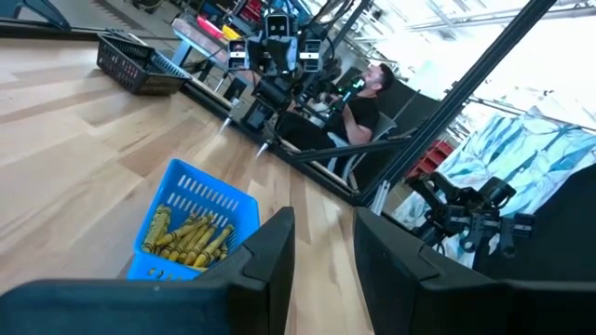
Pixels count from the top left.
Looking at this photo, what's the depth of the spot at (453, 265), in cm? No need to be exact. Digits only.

6

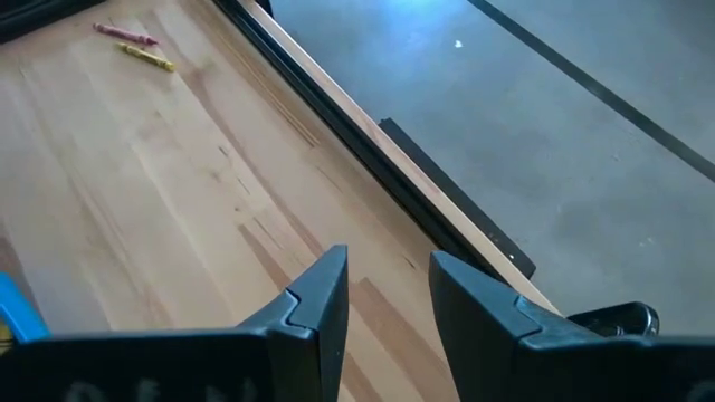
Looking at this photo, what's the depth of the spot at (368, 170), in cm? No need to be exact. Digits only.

38

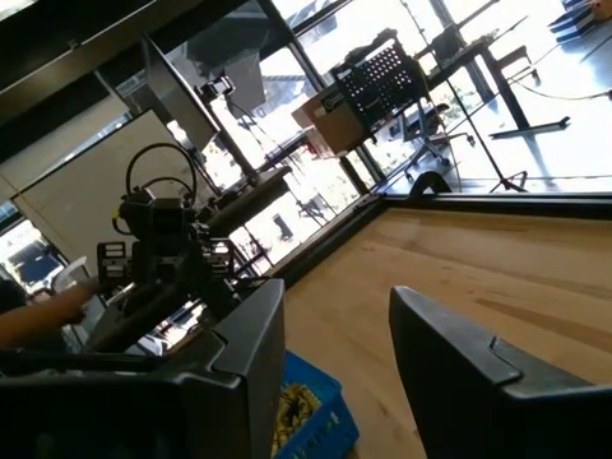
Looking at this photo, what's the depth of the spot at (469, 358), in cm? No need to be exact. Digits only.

7

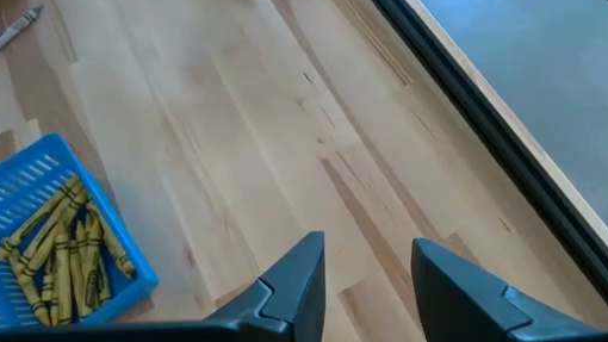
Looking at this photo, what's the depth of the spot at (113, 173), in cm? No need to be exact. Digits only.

38

